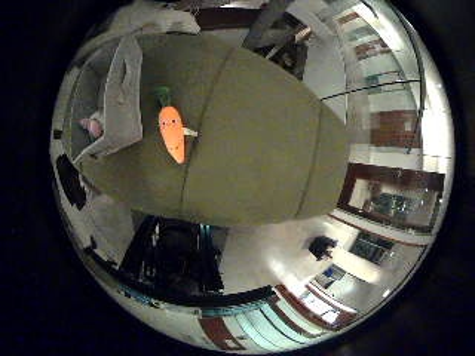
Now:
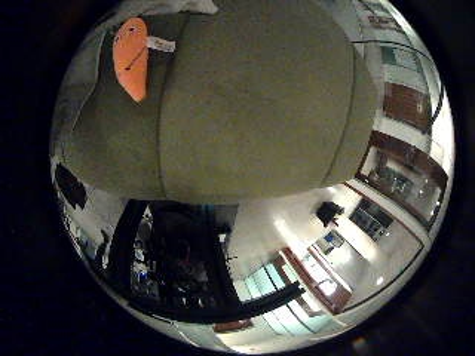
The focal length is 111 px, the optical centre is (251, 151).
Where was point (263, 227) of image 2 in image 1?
[253, 263]
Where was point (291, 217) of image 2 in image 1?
[283, 253]
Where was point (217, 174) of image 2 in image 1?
[215, 204]
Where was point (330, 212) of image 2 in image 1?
[322, 246]
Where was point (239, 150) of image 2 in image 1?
[229, 192]
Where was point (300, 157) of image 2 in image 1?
[270, 197]
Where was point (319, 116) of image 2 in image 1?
[282, 169]
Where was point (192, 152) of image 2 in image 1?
[203, 191]
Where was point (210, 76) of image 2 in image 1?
[215, 153]
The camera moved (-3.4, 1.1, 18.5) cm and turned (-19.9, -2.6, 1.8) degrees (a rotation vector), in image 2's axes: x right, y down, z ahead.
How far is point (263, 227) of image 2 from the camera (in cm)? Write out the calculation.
In image 1: (253, 263)
Lens distortion: too large to triangulate
Depth by eye ≈ 120.8 cm
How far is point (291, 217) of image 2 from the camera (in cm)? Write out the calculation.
In image 1: (283, 253)
Lens distortion: too large to triangulate
Depth by eye ≈ 137.1 cm
